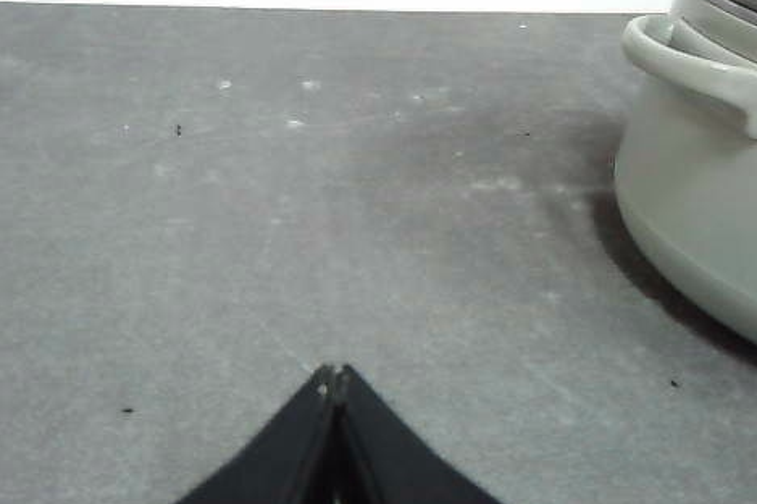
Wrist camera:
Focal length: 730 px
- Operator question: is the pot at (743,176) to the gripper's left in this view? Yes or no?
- No
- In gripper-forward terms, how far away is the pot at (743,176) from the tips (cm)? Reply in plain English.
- Something like 16.1 centimeters.
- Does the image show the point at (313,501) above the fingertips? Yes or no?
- No.
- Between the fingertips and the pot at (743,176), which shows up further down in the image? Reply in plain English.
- The fingertips are further down in the image.
